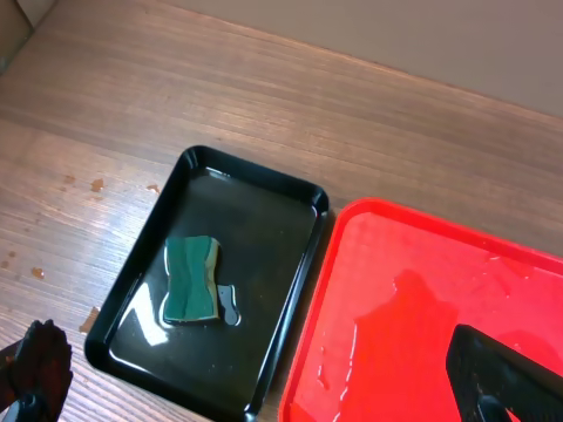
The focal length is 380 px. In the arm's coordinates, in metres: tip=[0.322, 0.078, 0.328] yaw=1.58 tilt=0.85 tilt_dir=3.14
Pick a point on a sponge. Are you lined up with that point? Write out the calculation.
Sponge: pixel (191, 252)
Spot straight below the gripper: (253, 362)
Gap right in the image ≈ -0.070 m
Gap up in the image ≈ 0.115 m
Image right, in the arm's axes = (cos(yaw), sin(yaw)) = (cos(1.58), sin(1.58)) = (-0.009, 1.000)
Image up, in the arm's axes = (-sin(yaw), cos(yaw)) = (-1.000, -0.009)
Move = gap right × image right + gap up × image up = -0.070 × (-0.009, 1.000) + 0.115 × (-1.000, -0.009) = (-0.114, -0.071) m
Target = tip + move = (0.322, 0.078) + (-0.114, -0.071) = (0.208, 0.007) m
Distance to move = √((-0.114)² + (-0.071)²) = 0.134 m
Lined up (within 0.02 m)? 0.134 ≥ 0.02, so no
